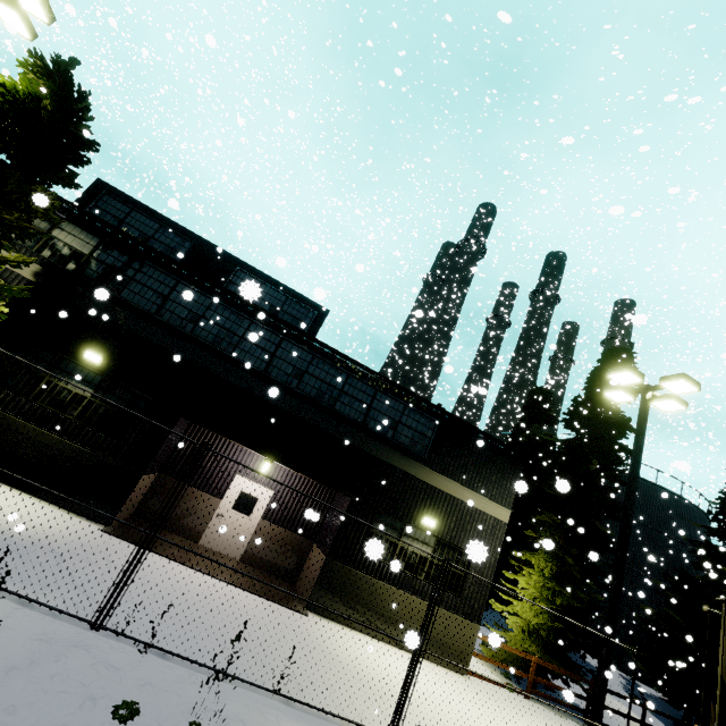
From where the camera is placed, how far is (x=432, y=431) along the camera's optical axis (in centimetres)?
1375

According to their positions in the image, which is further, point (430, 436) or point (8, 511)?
point (430, 436)

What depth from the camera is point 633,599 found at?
23422 mm

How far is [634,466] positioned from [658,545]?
2143cm

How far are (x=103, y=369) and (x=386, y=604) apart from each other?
37.4 feet

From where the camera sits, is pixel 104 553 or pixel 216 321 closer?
pixel 104 553

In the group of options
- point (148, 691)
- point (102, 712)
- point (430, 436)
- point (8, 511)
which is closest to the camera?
point (102, 712)

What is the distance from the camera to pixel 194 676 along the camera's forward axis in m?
5.62

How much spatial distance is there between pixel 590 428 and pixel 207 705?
2430 cm

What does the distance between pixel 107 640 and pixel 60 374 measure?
8062mm

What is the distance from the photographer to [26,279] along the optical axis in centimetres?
1075

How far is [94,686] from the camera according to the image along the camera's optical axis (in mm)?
4535

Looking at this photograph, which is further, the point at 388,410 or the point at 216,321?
the point at 388,410

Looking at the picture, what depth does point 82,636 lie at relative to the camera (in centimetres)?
532

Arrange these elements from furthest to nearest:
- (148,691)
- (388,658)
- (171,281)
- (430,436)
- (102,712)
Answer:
(430,436) > (171,281) > (388,658) > (148,691) > (102,712)

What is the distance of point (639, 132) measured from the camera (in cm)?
761

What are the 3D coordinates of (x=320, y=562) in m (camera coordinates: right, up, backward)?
(-1.37, -6.41, -11.70)

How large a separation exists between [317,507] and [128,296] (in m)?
9.72

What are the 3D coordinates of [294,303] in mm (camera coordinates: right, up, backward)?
(-3111, 2699, -16453)

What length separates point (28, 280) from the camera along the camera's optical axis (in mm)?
10758

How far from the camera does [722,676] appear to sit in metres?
5.96

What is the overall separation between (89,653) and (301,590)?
7970 millimetres

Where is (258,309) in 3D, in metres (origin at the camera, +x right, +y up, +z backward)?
(-3.62, 1.86, -12.52)
